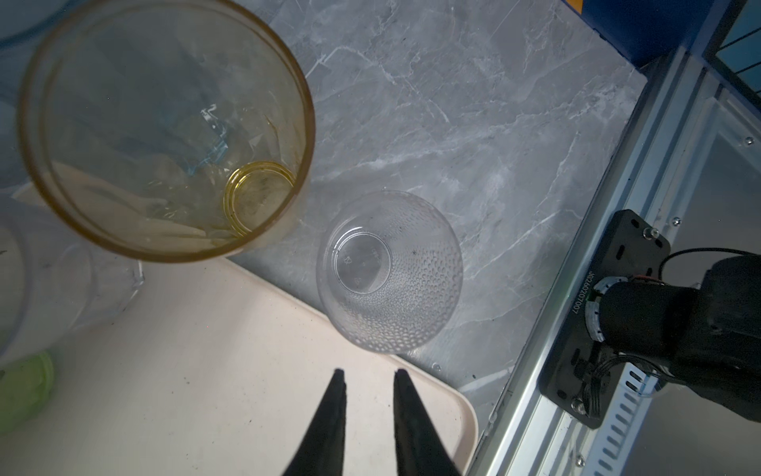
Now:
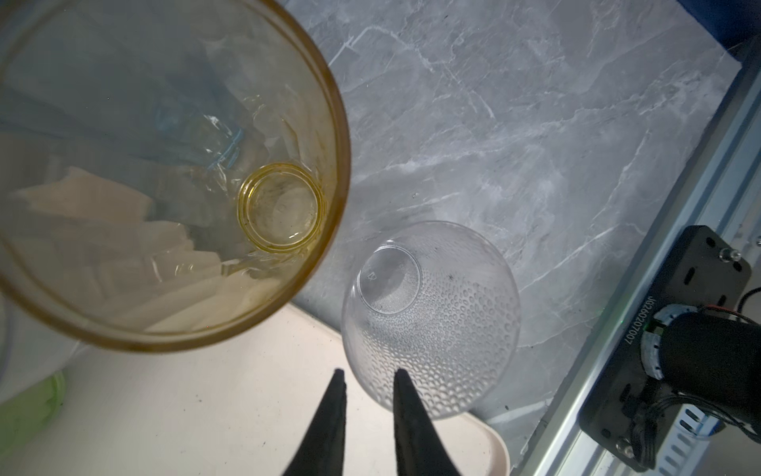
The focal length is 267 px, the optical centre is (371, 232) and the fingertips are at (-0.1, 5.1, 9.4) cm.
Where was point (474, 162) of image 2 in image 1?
[434, 159]
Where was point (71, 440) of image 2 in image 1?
[58, 428]
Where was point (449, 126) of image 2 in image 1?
[411, 129]
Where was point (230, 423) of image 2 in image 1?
[217, 402]
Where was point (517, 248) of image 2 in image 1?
[475, 233]
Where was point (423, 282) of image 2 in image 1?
[393, 264]
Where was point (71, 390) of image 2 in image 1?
[60, 378]
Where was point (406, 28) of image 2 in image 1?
[370, 48]
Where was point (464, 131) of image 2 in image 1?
[424, 133]
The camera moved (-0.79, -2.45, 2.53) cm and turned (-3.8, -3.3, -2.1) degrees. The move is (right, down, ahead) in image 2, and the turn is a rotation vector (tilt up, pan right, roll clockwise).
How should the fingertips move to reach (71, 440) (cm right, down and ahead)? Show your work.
In image 1: (58, 428)
Lens distortion: small
With the camera's turn undone = (58, 428) rotated by (3.8, 3.3, 2.1) degrees = (98, 381)
Shift in y = 381 − 440 = -59 px
Pixels from centre = 381 − 232 = 149 px
Depth = (focal length × move down − pixels from centre × move ahead) ÷ shift = (267 × (-2.45) − 149 × 2.53) ÷ (-59) = (-654.15 − 376.97) ÷ (-59) = -1031.12 ÷ (-59) = 17.5 cm
Right of the camera ≈ -19.7 cm
Down from the camera ≈ 12.8 cm
Offset = (right, down, depth) − fingertips = (-19.7, 12.8, 17.5) − (-0.1, 5.1, 9.4) = (-19.6, 7.7, 8.1) cm
Would closing now pinch that exact spot? no
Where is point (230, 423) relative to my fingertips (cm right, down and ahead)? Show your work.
In image 1: (217, 402)
Lens distortion: small
With the camera's turn undone = (217, 402) rotated by (3.8, 3.3, 2.1) degrees = (237, 368)
Shift in y = 368 − 423 = -55 px
Pixels from centre = 368 − 232 = 136 px
Depth = (focal length × move down − pixels from centre × move ahead) ÷ shift = (267 × (-2.45) − 136 × 2.53) ÷ (-55) = (-654.15 − 344.08) ÷ (-55) = -998.23 ÷ (-55) = 18.1 cm
Right of the camera ≈ -9.5 cm
Down from the camera ≈ 12.0 cm
Offset = (right, down, depth) − fingertips = (-9.5, 12.0, 18.1) − (-0.1, 5.1, 9.4) = (-9.4, 6.9, 8.7) cm
Would closing now pinch that exact spot? no
